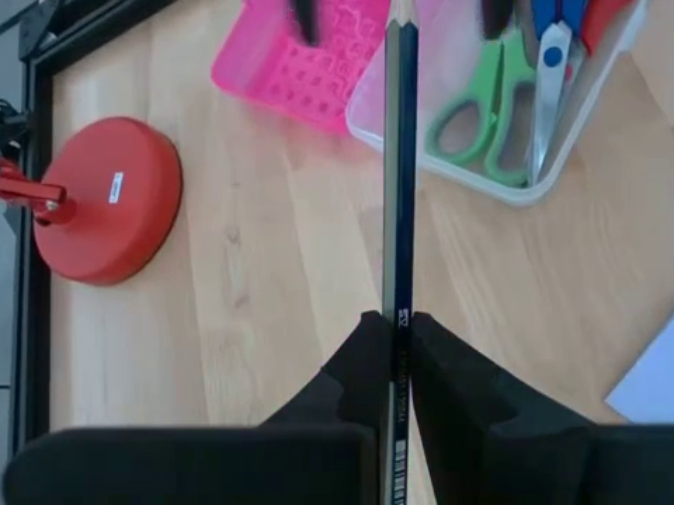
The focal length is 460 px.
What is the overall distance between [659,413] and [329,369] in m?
0.210

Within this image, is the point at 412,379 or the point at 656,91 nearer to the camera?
the point at 412,379

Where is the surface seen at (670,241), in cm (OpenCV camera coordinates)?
(17.3, -0.5, 22.6)

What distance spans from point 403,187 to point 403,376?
42 millimetres

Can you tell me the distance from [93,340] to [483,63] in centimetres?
36.3

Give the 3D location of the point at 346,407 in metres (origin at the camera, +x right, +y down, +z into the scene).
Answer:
(0.001, 0.022, 0.063)

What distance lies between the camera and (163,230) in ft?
1.208

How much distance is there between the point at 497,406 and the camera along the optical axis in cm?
6.2

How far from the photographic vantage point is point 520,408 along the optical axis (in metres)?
0.061

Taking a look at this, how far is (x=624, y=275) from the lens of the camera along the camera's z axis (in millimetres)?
231

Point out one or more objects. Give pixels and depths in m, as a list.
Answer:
- dark pencil (396,167): 0.094 m

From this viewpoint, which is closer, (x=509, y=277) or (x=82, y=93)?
(x=509, y=277)

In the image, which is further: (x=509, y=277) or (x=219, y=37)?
(x=219, y=37)

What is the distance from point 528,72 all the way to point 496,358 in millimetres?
170

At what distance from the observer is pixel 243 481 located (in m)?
0.037

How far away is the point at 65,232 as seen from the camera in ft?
1.260

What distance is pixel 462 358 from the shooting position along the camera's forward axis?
0.079 meters

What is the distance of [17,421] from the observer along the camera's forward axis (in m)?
0.375
